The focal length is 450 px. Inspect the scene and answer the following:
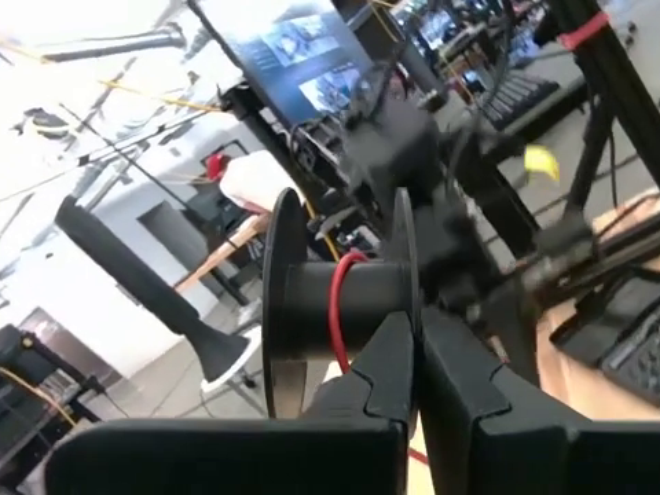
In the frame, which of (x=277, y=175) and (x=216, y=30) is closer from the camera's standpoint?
(x=216, y=30)

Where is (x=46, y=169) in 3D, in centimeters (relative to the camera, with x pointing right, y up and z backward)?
(-236.7, 65.1, -398.2)

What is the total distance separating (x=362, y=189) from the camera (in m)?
0.348

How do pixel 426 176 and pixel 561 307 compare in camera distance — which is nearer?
pixel 426 176

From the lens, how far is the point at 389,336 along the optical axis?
0.279ft

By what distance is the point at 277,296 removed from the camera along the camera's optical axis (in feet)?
0.389

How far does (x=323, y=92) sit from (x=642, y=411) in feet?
3.187

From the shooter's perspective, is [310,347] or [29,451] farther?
[29,451]

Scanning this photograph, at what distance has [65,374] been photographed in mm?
2530

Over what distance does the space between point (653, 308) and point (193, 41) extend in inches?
179.35

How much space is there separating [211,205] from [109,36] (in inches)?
63.41

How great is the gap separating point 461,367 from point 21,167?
471.8 cm

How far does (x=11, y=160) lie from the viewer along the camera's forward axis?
12.728 feet

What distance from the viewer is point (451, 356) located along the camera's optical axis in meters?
0.076

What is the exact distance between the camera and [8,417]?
7.627 feet

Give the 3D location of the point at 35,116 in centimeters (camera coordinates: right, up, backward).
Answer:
(-247.2, 110.8, -401.5)

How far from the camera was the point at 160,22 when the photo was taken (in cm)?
412.4

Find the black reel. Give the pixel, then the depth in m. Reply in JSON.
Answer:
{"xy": [325, 310], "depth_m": 0.119}
